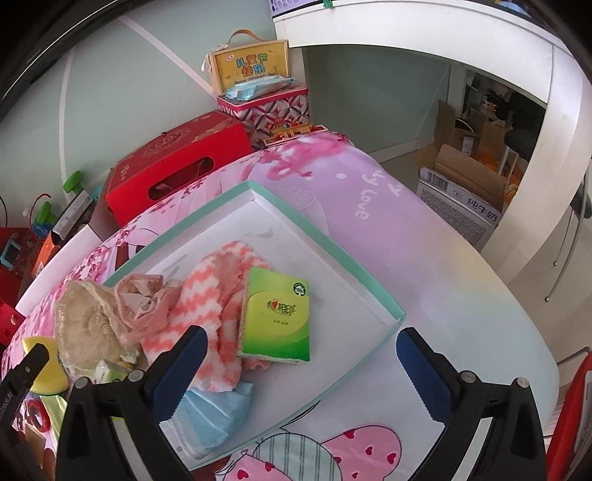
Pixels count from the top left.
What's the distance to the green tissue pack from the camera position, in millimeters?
approx. 150 millimetres

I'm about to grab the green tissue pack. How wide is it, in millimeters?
approx. 47 millimetres

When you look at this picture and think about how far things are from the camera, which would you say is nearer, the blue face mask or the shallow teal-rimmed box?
the blue face mask

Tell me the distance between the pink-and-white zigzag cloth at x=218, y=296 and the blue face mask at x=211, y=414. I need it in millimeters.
approx. 85 millimetres

